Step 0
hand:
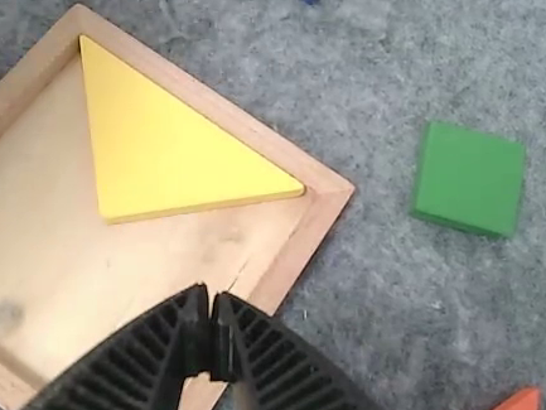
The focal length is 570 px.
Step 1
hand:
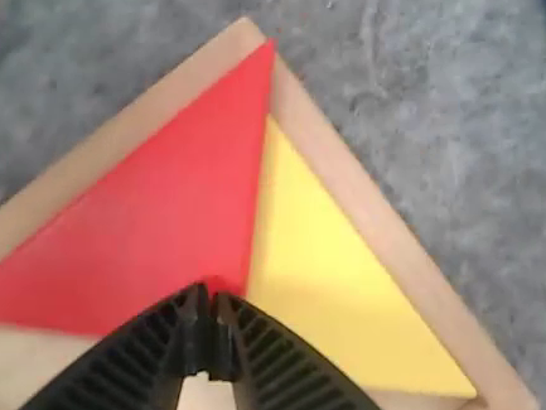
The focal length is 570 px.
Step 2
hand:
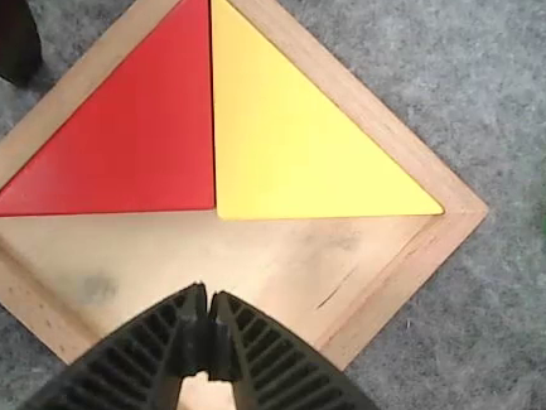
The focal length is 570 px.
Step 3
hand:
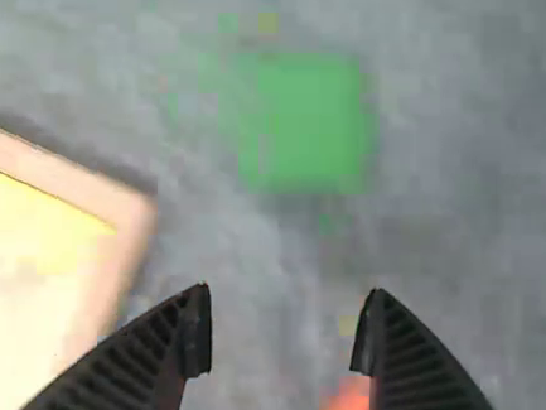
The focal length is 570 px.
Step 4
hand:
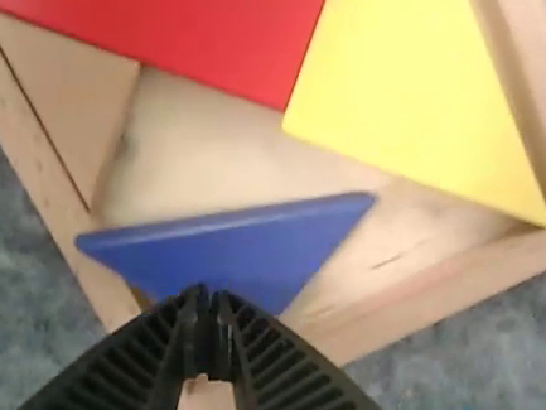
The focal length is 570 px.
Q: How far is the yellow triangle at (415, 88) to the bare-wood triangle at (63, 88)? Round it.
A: 3 in
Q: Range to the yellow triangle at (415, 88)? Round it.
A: 5 in
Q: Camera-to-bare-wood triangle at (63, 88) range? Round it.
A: 5 in
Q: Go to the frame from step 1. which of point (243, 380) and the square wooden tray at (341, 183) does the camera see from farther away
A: the square wooden tray at (341, 183)
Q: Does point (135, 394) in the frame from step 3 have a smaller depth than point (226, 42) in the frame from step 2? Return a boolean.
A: true
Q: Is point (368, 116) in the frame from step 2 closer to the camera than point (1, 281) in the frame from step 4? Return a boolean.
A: false
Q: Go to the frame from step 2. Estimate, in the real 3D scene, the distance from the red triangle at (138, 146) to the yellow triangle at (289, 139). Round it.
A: 2 in
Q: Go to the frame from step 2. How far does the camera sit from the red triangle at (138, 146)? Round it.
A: 7 in
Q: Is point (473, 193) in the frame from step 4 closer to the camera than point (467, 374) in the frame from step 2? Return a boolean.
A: true
